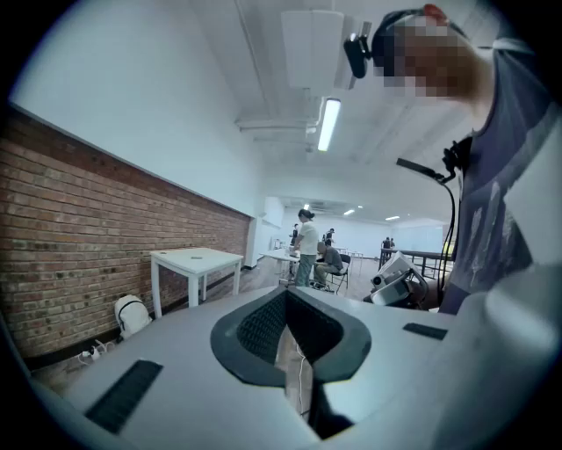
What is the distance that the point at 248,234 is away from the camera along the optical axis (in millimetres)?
3362

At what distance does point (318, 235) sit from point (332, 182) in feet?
6.936

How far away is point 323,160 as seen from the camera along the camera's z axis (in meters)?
3.390

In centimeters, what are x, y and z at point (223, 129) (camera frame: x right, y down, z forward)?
(-84.4, -132.2, 154.0)

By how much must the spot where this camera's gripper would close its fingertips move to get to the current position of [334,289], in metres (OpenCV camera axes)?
(1.014, 1.286, 2.312)

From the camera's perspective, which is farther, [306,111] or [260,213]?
[260,213]

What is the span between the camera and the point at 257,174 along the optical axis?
3.125m

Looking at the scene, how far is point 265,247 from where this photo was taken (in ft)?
15.238

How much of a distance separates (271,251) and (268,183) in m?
2.089

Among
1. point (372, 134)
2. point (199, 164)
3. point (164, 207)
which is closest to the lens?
point (164, 207)

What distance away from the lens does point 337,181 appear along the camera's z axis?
3342mm

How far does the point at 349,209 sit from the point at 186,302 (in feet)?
17.484

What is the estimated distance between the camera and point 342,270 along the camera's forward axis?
2586mm

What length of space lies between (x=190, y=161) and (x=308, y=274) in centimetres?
202.7

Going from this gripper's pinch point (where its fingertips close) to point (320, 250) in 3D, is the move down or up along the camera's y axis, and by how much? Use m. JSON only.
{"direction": "down", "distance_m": 0.510}

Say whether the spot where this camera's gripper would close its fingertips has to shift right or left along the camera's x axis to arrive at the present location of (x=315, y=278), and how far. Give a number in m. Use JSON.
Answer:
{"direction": "right", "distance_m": 0.647}

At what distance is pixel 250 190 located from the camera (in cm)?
283.0

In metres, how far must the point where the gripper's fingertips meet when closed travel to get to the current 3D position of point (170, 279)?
1.719

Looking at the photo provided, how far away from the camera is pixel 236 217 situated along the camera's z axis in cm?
266.5

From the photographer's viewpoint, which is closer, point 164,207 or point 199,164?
point 164,207

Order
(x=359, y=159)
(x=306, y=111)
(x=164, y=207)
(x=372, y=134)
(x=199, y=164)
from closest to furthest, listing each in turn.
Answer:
(x=164, y=207)
(x=199, y=164)
(x=306, y=111)
(x=372, y=134)
(x=359, y=159)

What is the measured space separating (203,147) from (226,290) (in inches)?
84.23

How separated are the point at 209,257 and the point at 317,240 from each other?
4.593 feet

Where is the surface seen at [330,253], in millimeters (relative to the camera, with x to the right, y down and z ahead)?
(946, 606, 2544)

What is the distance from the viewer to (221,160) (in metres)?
1.676

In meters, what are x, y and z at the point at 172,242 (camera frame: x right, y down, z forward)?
(-1.203, 0.203, 1.183)
